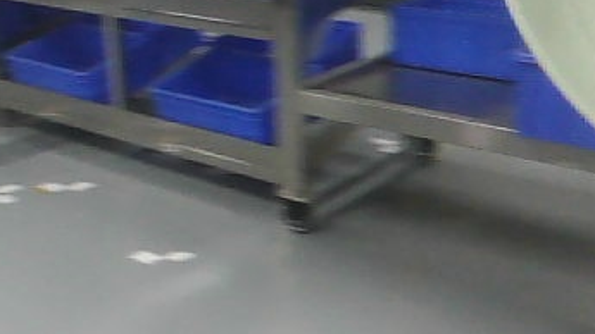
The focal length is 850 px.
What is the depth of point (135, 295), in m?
1.992
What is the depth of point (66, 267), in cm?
210.3
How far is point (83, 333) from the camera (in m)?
1.830
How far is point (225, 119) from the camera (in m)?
2.370
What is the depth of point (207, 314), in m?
1.889
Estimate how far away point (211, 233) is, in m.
2.291
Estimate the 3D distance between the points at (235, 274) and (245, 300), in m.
0.145
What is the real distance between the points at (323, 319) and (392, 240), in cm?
46.6
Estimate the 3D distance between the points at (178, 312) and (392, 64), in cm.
95.9
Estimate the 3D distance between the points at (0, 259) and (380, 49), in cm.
119.2
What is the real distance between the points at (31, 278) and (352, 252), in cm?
80.7
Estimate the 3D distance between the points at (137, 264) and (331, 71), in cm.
76.4
